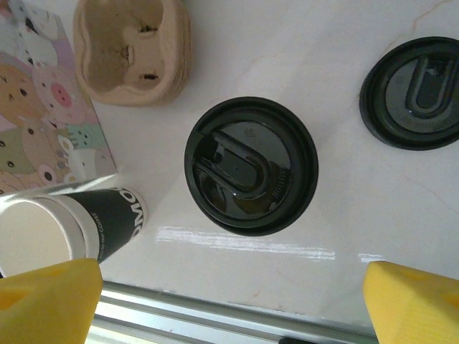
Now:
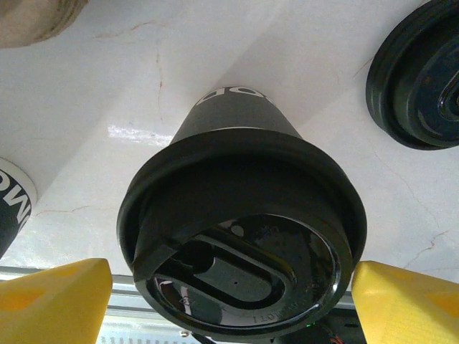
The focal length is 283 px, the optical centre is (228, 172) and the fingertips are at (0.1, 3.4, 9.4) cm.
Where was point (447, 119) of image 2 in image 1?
[415, 116]
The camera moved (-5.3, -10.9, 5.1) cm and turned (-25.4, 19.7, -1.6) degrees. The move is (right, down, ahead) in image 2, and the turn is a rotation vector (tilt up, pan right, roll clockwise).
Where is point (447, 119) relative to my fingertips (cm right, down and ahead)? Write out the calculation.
Same point in image 1: (415, 116)
Lens distortion: small
Without the rotation = (415, 116) rotated by (25.4, -19.7, 1.6) degrees = (321, -11)
Disparity in y = -11 - 119 = -130 px
Pixels from centre = -11 - 172 = -183 px
Depth = (focal length * move down - pixels from centre * move ahead) / disparity = (283 * (-10.9) - (-183) * 5.1) / (-130) = (-3084.7 - (-933.3)) / (-130) = -2151.4 / (-130) = 16.5 cm
Right of the camera ≈ 13.0 cm
Down from the camera ≈ -3.1 cm
From the fingertips = (right, down, depth) - fingertips = (13.0, -3.1, 16.5) - (0.1, 3.4, 9.4) = (12.9, -6.5, 7.1) cm
Would the fingertips close on that exact spot? no
